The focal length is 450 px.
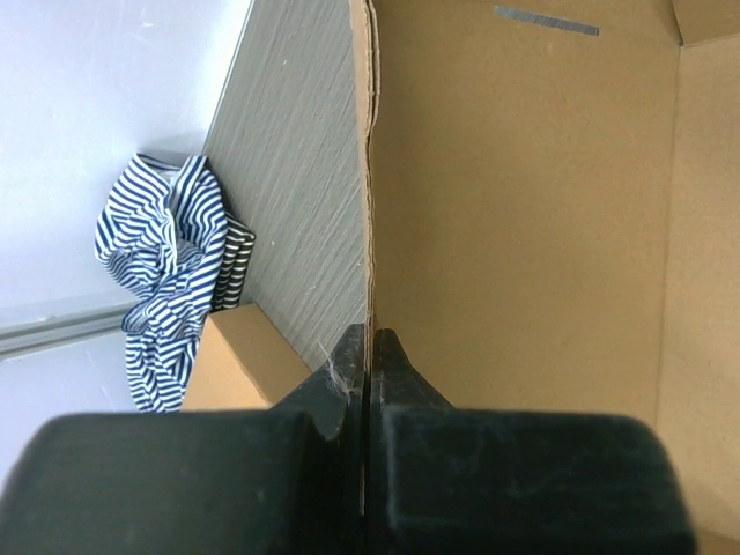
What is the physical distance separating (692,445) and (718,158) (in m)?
0.154

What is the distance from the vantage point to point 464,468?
3.2 cm

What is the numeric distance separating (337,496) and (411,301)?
0.390 ft

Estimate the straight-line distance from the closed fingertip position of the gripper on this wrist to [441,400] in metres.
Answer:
0.067

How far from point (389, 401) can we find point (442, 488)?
0.054 meters

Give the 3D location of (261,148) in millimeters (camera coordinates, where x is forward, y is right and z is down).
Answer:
(458, -110, -133)

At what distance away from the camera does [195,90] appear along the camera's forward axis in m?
0.490

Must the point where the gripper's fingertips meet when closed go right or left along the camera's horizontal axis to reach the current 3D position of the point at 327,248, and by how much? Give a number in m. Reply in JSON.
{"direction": "left", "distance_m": 0.038}

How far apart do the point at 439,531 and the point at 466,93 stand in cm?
17.0

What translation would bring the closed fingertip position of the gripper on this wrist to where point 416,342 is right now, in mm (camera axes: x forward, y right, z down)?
(27, 20, 8)

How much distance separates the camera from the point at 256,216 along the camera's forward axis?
0.483m

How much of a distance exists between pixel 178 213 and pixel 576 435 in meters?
0.516

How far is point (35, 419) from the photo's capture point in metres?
0.553

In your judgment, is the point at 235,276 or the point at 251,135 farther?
the point at 235,276

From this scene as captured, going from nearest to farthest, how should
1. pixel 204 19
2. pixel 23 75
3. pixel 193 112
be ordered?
pixel 23 75 → pixel 204 19 → pixel 193 112

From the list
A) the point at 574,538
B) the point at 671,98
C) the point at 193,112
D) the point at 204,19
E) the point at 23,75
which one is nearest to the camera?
the point at 574,538

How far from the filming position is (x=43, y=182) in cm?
46.7

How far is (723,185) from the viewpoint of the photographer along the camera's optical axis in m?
0.218

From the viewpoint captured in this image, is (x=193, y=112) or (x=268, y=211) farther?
(x=193, y=112)

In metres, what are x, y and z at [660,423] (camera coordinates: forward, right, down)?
(0.257, 0.166, 0.083)

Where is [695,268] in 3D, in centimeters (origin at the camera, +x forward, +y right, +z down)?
(23.2, 16.8, -0.6)

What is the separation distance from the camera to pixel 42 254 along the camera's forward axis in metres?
0.533

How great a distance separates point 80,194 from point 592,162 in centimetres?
52.2

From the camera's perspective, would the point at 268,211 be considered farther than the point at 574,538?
Yes

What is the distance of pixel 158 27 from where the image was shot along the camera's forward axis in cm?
42.0

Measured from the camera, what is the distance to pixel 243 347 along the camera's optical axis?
1.485 ft

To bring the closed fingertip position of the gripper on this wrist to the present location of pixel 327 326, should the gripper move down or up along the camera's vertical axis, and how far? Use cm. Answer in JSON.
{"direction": "down", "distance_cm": 2.8}
